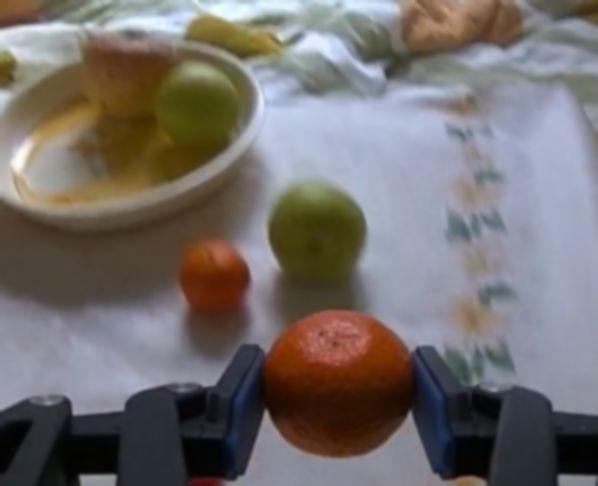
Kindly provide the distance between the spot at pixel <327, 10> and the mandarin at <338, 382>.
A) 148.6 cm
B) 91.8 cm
B
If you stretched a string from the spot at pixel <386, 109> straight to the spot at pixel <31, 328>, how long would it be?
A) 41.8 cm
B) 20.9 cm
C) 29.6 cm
C
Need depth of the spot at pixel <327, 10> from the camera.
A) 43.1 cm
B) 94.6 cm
B
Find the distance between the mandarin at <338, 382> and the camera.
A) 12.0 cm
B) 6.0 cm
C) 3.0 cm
A
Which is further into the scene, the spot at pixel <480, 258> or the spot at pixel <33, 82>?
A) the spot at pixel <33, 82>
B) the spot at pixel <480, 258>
A
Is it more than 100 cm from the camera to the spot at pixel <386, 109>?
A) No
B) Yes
A
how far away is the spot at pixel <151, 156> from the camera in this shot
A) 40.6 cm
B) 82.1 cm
A
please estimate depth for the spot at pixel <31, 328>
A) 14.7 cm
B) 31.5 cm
B
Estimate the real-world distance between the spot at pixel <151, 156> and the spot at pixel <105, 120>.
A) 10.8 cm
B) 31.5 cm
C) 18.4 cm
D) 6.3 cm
D
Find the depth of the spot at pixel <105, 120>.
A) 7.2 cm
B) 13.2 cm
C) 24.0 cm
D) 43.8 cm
D
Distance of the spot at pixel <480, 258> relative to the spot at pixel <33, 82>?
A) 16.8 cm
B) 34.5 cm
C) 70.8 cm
B
